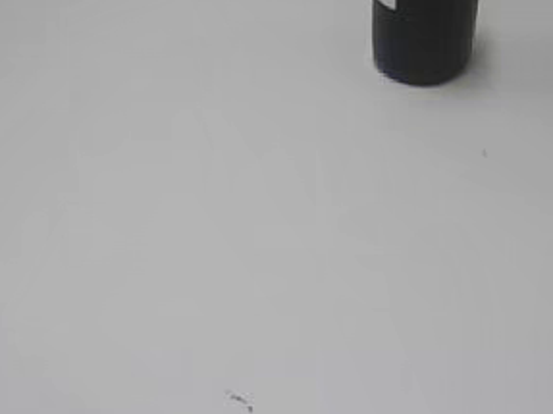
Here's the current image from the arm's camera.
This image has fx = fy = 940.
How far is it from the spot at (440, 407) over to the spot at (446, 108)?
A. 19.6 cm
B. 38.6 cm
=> A
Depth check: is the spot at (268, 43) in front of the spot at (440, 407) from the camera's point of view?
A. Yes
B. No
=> B
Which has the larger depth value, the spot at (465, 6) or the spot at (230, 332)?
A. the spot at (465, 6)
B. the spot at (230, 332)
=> A
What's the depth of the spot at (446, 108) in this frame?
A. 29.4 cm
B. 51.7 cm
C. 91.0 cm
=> B
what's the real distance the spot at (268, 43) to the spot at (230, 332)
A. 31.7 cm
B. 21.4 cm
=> B
